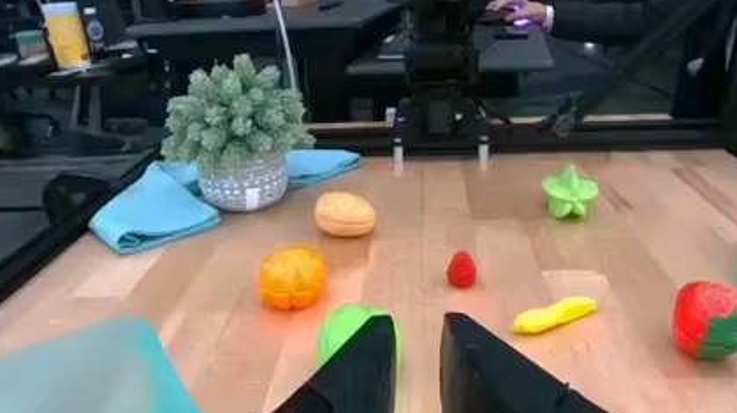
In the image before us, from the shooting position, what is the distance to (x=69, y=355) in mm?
283

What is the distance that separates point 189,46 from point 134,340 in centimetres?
90.4

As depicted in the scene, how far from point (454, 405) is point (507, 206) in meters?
0.50

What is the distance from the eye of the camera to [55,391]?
283 mm

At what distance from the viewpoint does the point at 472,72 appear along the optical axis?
2.267 feet

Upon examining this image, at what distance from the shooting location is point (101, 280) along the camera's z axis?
0.47m

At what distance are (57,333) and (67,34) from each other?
1928 mm

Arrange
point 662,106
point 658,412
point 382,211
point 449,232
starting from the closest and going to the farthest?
1. point 658,412
2. point 449,232
3. point 382,211
4. point 662,106

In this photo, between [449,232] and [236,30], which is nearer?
[449,232]

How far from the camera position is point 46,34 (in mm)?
2013

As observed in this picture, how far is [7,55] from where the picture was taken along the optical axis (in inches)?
83.52

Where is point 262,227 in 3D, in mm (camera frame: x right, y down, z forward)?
(-102, 21, 552)

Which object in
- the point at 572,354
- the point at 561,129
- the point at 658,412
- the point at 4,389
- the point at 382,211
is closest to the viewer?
the point at 4,389

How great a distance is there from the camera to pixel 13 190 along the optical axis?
315.7 cm

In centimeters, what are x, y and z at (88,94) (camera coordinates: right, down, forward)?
(-139.0, -55.8, 283.9)

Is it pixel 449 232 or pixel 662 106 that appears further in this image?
pixel 662 106

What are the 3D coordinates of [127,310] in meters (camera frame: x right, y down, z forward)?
(-0.183, 0.079, 0.426)

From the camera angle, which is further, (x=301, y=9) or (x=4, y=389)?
(x=301, y=9)

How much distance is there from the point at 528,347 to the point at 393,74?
28.03 inches

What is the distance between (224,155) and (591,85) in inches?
17.38

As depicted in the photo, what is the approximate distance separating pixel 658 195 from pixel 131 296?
19.98 inches

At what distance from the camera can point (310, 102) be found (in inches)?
41.91

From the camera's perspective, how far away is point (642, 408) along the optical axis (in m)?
0.30
